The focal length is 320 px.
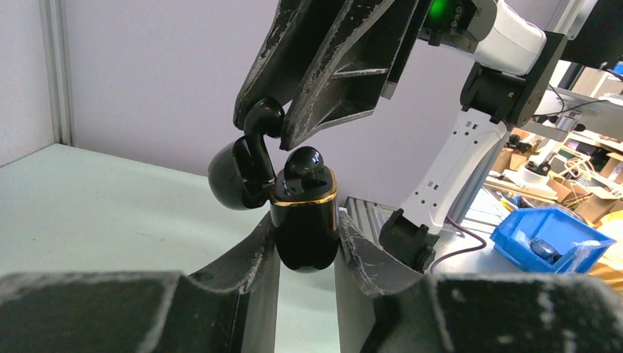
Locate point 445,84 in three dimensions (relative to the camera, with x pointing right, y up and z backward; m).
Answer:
(0.303, 0.213, -0.726)

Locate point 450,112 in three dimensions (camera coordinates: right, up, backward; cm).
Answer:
(32.8, 15.3, -75.6)

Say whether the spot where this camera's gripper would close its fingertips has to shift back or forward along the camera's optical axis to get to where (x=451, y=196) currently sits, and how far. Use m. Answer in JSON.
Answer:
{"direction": "forward", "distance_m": 0.323}

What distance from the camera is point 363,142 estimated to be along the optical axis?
787 mm

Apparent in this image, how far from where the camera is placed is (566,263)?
0.68m

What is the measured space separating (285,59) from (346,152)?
2.228ft

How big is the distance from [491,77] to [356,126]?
36.4 cm

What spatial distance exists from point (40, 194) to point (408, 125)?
76.7cm

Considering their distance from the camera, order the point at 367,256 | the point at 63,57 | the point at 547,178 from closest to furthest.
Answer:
the point at 367,256 < the point at 63,57 < the point at 547,178

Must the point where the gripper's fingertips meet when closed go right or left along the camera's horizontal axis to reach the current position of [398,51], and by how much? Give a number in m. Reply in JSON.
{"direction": "right", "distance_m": 0.047}

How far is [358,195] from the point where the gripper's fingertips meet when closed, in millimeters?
715

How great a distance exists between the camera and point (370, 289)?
62 mm

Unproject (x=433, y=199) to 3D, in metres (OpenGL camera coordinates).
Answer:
(0.181, -0.035, -0.477)

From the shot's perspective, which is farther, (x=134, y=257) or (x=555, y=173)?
(x=555, y=173)

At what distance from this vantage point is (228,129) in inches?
30.32

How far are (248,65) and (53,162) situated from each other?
46.1 centimetres

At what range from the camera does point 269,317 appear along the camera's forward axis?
0.10m

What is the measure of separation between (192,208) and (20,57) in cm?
44.2

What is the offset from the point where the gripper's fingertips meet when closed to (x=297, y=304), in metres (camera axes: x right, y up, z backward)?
(-0.023, -0.180, -0.342)

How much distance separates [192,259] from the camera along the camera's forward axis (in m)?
0.52

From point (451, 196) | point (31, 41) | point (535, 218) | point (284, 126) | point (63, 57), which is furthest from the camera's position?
point (535, 218)

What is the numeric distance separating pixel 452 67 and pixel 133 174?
749 mm

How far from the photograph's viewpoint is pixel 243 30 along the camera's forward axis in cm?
68.2

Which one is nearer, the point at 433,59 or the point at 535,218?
the point at 433,59

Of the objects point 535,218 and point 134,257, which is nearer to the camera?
point 134,257

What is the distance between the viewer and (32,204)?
1.751 feet

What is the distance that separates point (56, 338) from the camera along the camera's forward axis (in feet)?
0.10
